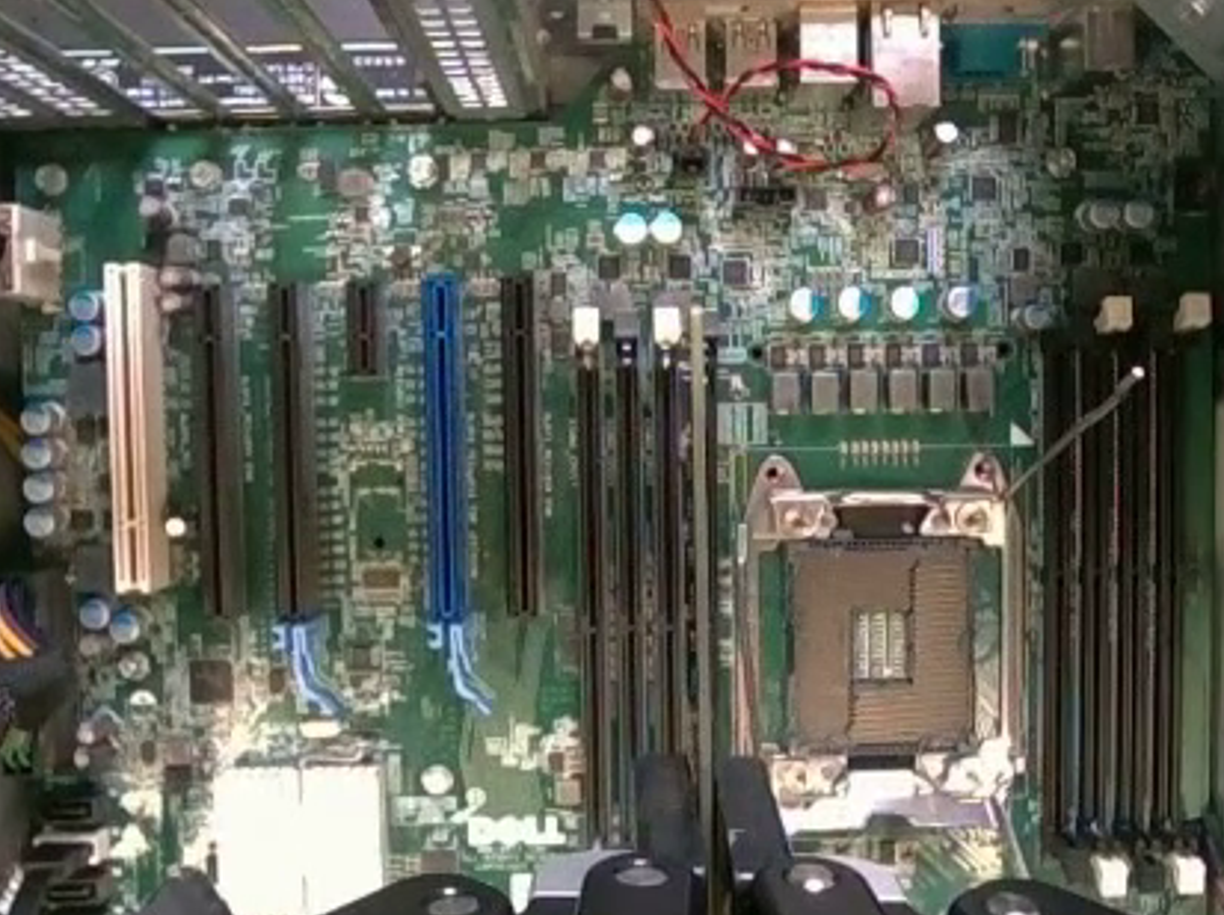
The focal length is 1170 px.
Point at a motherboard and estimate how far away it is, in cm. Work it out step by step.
Pixel: (481, 463)
Opposite edges: (24, 488), (1206, 478)
Size in the image = sqrt((1206 - 24)^2 + (488 - 478)^2) = 1182 px
Real size ≈ 32.0 cm
Depth = focal length * real size / size in the image = 1170 * 32.0 / 1182 = 31.7 cm
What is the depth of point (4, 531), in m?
0.316
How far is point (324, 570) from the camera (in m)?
0.320
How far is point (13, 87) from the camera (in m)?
0.275
